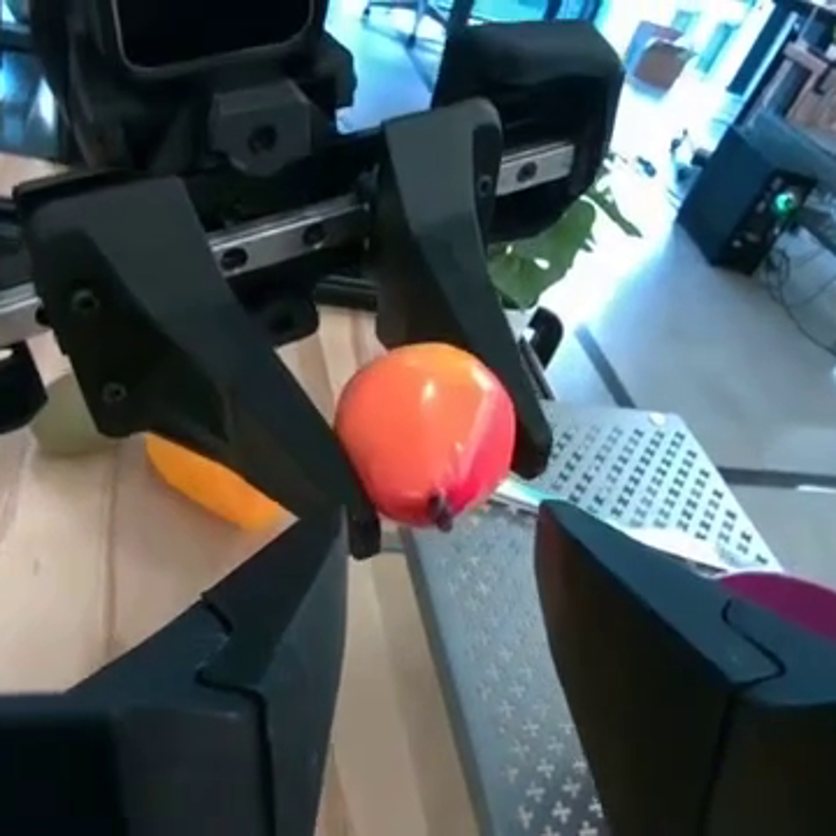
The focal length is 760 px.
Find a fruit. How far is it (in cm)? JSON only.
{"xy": [423, 419], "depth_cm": 11.6}
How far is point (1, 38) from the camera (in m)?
2.477
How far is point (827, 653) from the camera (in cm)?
6.4
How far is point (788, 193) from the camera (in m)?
3.222
